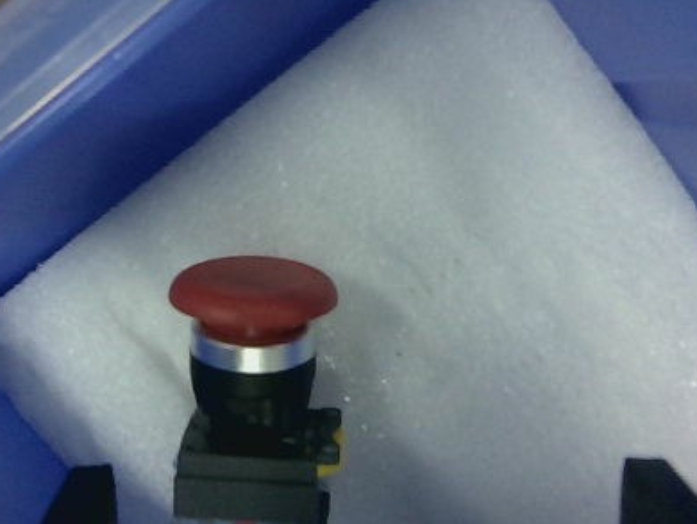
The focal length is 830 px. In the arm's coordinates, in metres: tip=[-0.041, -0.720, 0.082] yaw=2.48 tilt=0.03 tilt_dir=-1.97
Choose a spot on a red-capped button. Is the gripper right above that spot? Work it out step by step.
Red-capped button: at (254, 301)
Going straight down, the gripper lands at: (349, 395)
Offset right in the image ≈ -0.022 m
Offset up in the image ≈ 0.033 m
Image right, in the arm's axes = (cos(yaw), sin(yaw)) = (cos(2.48), sin(2.48)) = (-0.789, 0.614)
Image up, in the arm's axes = (-sin(yaw), cos(yaw)) = (-0.614, -0.789)
Move = offset right × image right + offset up × image up = -0.022 × (-0.789, 0.614) + 0.033 × (-0.614, -0.789) = (-0.003, -0.040) m
New position = tip + move = (-0.041, -0.720) + (-0.003, -0.040) = (-0.044, -0.760) m
Length of the move = √((-0.003)² + (-0.040)²) = 0.040 m
Lined up (within 0.02 m)? 0.040 ≥ 0.02, so no
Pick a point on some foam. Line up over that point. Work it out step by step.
Foam: at (545, 319)
Going straight down, the gripper lands at: (349, 395)
Offset right in the image ≈ 0.049 m
Offset up in the image ≈ 0.019 m
Image right, in the arm's axes = (cos(yaw), sin(yaw)) = (cos(2.48), sin(2.48)) = (-0.789, 0.614)
Image up, in the arm's axes = (-sin(yaw), cos(yaw)) = (-0.614, -0.789)
Move = offset right × image right + offset up × image up = 0.049 × (-0.789, 0.614) + 0.019 × (-0.614, -0.789) = (-0.050, 0.015) m
New position = tip + move = (-0.041, -0.720) + (-0.050, 0.015) = (-0.091, -0.705) m
Length of the move = √((-0.050)² + 0.015²) = 0.052 m
Already lined up (within 0.02 m)? 0.052 ≥ 0.02, so no
